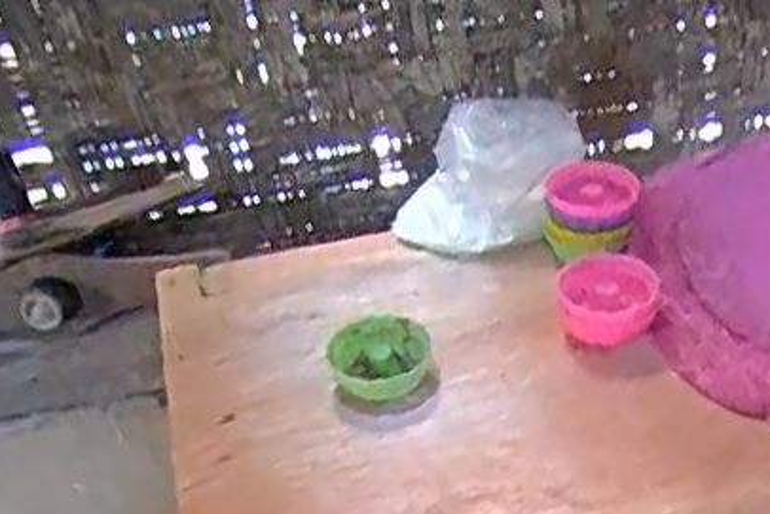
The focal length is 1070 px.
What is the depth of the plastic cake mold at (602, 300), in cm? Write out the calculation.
Edge pixels: (556, 299), (661, 299)
Real size: about 6.6 cm
Size in the image = 661 - 556 = 105 px
Distance from the camera = focal length * real size / size in the image = 1070 * 6.6 / 105 = 67.3 cm
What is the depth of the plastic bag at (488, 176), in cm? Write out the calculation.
Edge pixels: (535, 99), (453, 255)
Real size: about 12.6 cm
Size in the image = sqrt((535 - 453)^2 + (255 - 99)^2) = 176 px
Distance from the camera = focal length * real size / size in the image = 1070 * 12.6 / 176 = 76.6 cm
